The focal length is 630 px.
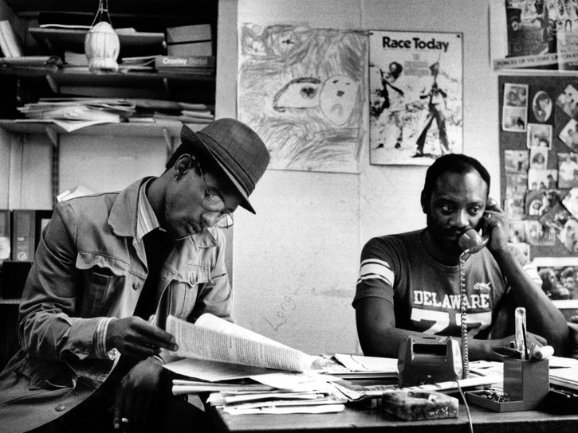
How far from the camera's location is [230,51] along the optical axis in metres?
3.14

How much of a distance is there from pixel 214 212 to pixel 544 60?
2.34 metres

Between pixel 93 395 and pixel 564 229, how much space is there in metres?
2.57

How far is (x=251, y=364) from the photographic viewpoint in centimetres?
145

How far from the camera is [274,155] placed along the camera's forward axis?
3.20 meters

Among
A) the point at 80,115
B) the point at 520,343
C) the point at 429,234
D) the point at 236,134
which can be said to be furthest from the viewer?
the point at 80,115

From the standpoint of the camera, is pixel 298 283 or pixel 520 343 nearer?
pixel 520 343

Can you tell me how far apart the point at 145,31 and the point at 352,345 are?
2.01 m

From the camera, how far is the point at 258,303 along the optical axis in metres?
3.15

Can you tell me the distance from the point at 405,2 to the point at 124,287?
2.27 meters

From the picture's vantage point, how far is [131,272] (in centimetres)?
187

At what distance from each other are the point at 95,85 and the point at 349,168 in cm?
143

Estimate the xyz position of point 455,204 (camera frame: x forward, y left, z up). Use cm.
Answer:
(230, -61, 4)

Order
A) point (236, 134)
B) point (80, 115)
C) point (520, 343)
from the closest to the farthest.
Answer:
point (520, 343) < point (236, 134) < point (80, 115)

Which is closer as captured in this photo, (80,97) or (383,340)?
(383,340)

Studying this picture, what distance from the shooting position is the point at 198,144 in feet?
5.93

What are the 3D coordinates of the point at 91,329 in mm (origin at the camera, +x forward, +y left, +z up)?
(1617, 512, -294)

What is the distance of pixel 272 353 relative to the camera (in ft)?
4.68

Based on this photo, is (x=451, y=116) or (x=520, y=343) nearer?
(x=520, y=343)

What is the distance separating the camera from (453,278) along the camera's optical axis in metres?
2.31

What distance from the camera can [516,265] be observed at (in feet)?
7.59

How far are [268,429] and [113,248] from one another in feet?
3.13

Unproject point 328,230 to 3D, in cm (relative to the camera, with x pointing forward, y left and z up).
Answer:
(320, -20, -7)
